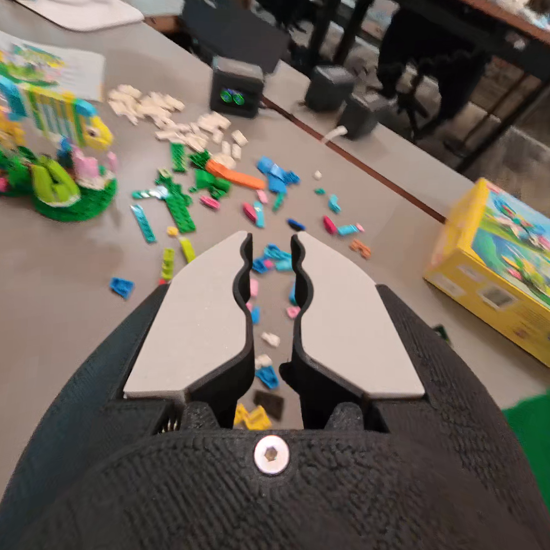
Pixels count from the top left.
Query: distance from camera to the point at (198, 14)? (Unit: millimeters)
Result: 548mm
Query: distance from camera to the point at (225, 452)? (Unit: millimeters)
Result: 53mm
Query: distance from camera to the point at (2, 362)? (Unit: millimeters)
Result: 199mm
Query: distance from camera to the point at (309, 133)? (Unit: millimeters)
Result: 459mm
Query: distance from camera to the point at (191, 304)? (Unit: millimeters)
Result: 88mm
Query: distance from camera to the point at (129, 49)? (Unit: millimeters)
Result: 438mm
